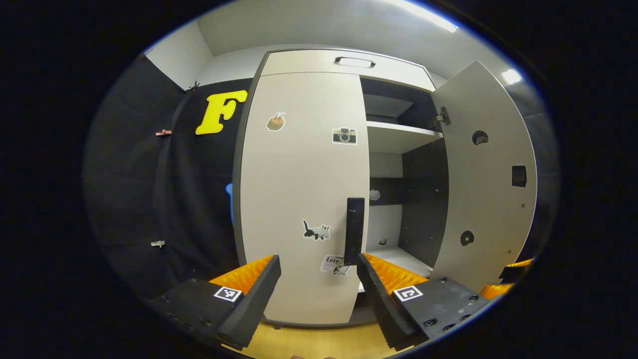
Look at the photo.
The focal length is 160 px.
Depth to the point at (213, 133), please. [mm] A rough figure will do.
I'd say 726 mm.
Tell me how far into the scene the point at (395, 129) sits, measured from the camera. [mm] A rough figure will do.
The point at (395, 129) sits about 347 mm away.
What's the distance to the point at (366, 213) from the camera position in mm? A rough figure will do.
302 mm or so.
Which is closer to where the photo was taken from, the point at (313, 212) or the point at (369, 130)?
That would be the point at (313, 212).
Tell me if the point at (211, 261) is farther away than the point at (407, 250). (yes/no)
Yes
Please determine how far apart the point at (369, 130) and the point at (407, 250) are. [mm] A rough figure will do.
It comes to 530 mm.
